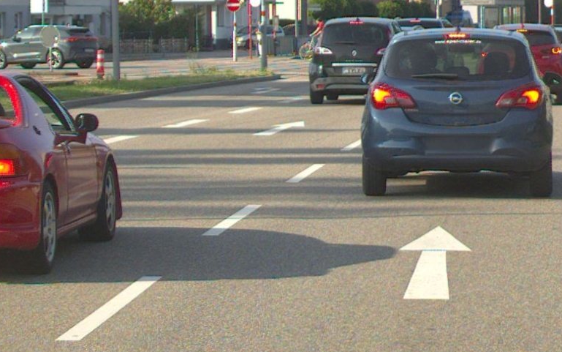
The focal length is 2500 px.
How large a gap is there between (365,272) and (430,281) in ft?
2.56

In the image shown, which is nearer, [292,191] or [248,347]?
[248,347]

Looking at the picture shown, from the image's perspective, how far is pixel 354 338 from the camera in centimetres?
1204

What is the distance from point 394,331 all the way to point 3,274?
353 centimetres

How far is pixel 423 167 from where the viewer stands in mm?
21463

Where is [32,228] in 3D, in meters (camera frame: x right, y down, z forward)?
(-1.40, 0.29, 14.25)

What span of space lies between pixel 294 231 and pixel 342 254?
63.1 inches

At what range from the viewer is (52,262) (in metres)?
14.6

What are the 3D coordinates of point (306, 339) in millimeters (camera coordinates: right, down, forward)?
(123, 775, 12004)

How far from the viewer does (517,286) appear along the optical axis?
14447mm

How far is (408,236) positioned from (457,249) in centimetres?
103

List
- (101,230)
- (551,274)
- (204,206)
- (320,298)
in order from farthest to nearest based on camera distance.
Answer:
(204,206) > (101,230) > (551,274) > (320,298)

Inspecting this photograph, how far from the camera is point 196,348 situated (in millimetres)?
11778

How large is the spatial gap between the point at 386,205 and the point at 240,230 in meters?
2.82

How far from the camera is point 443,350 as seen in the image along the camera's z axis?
11.6 meters

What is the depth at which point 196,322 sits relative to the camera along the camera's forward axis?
1266 centimetres

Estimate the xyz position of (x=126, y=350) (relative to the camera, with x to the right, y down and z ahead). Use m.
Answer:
(-0.71, 0.79, 11.63)

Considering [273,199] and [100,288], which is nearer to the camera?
[100,288]

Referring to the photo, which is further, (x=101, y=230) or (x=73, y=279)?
(x=101, y=230)

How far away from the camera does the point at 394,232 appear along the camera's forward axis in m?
18.0

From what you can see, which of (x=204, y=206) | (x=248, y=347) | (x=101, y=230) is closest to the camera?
(x=248, y=347)

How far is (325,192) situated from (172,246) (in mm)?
5423

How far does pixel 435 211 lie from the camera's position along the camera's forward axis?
19.9 m
